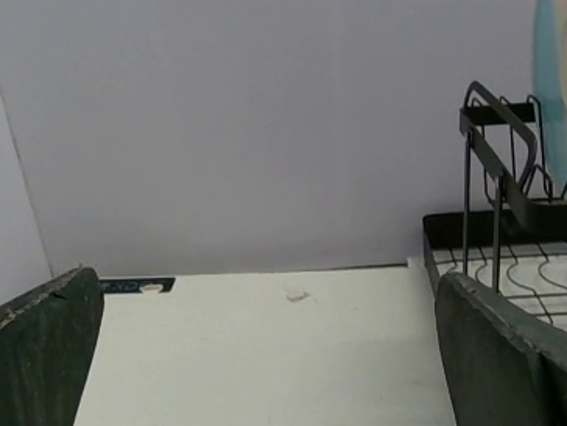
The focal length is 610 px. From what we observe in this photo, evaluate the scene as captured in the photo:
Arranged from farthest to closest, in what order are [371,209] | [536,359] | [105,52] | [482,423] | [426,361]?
[371,209]
[105,52]
[426,361]
[482,423]
[536,359]

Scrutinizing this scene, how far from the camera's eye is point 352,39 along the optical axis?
666 millimetres

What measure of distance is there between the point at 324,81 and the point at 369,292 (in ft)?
0.798

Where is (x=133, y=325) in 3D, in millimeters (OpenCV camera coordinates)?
(-167, 124, 680)

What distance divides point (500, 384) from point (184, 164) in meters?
0.653

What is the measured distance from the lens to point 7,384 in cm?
10.2

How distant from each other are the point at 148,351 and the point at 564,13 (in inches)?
19.10

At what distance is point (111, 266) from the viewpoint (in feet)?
2.595

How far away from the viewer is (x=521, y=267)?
2.299 ft

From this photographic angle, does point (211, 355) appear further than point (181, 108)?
No

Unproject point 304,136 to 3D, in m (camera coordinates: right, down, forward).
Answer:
(0.025, -0.089, 0.714)

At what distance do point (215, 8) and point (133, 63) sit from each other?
11.1cm

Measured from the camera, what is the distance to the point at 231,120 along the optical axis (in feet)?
2.323

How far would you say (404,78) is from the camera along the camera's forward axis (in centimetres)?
68.4

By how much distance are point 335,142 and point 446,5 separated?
19.1 centimetres

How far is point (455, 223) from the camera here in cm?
74.1

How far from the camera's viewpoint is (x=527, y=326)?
0.335 feet

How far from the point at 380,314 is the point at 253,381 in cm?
16.4

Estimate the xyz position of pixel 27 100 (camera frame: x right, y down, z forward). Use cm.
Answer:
(-29.3, -12.8, 69.9)

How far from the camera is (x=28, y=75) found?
0.688 m

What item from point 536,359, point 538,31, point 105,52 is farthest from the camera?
point 105,52

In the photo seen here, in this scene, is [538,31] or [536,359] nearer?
[536,359]

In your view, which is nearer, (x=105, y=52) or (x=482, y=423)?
(x=482, y=423)
